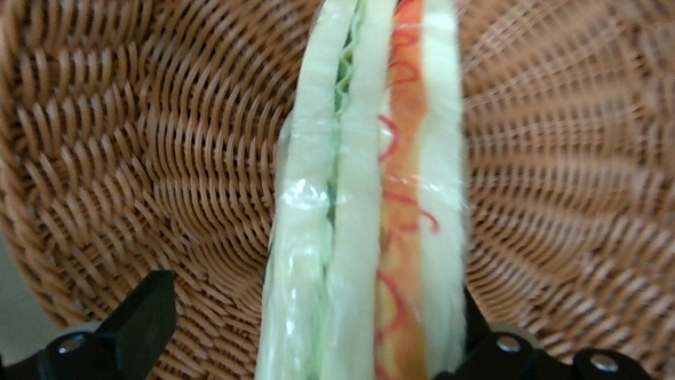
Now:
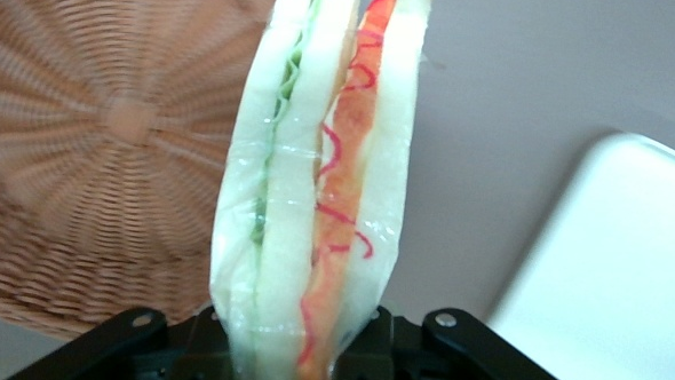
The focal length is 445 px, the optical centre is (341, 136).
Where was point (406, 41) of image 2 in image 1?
moved
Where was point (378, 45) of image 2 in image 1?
moved
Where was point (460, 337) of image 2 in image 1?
on the gripper
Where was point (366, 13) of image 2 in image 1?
moved
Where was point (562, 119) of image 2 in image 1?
out of view
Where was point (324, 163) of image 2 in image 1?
moved
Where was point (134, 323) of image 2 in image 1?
on the gripper
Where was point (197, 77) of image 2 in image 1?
[503, 122]
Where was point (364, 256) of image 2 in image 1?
moved
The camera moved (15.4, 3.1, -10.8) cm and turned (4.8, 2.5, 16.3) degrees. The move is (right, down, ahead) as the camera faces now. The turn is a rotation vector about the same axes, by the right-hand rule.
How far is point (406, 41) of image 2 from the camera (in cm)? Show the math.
Same point in image 1: it moved, so can't triangulate
Depth ≈ 12.1 cm
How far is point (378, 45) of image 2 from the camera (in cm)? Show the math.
Same point in image 1: it moved, so can't triangulate
Depth ≈ 12.1 cm
